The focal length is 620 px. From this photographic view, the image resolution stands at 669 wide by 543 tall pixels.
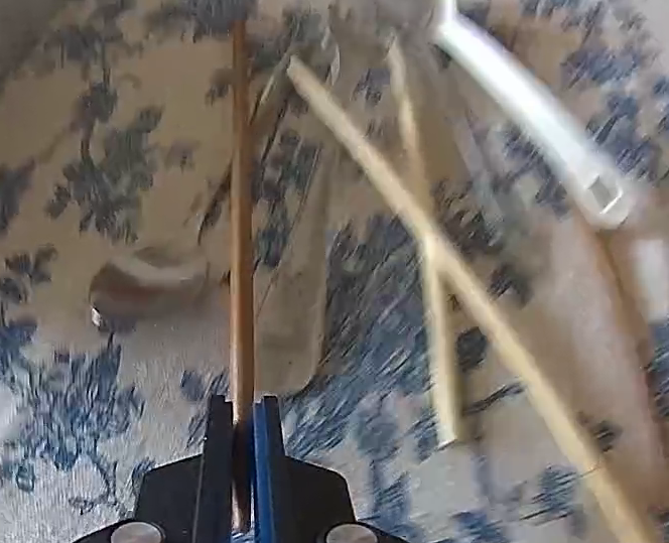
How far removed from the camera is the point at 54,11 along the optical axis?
0.841 feet

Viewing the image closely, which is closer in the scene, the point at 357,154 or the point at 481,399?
the point at 481,399

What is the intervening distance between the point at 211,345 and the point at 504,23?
0.20m

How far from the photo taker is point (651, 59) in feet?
0.86

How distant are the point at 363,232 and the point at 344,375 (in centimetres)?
4.9

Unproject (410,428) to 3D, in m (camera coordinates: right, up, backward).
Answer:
(0.021, -0.041, -0.161)

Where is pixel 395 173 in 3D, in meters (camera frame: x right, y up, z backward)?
(0.021, 0.033, -0.208)

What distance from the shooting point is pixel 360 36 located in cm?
25.3

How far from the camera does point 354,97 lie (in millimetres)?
230

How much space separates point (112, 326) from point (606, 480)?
14.7cm

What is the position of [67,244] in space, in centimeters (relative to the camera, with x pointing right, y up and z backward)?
(-8.5, 0.9, -18.5)

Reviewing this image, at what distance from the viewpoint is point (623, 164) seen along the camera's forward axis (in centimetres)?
22.1

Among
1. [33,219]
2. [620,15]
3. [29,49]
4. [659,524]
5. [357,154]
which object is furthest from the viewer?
[620,15]

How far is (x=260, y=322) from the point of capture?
0.575 ft

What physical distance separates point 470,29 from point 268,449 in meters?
0.19

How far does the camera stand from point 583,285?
7.46 inches

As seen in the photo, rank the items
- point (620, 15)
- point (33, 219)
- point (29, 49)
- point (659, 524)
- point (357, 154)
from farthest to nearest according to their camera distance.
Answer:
point (620, 15)
point (29, 49)
point (357, 154)
point (33, 219)
point (659, 524)

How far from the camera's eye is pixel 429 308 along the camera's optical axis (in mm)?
180

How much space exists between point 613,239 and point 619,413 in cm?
6.4

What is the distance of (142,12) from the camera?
0.848 feet

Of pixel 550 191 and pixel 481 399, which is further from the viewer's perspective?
pixel 550 191

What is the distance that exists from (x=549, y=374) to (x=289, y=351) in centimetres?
7.6

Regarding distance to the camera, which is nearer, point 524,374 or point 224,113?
point 524,374
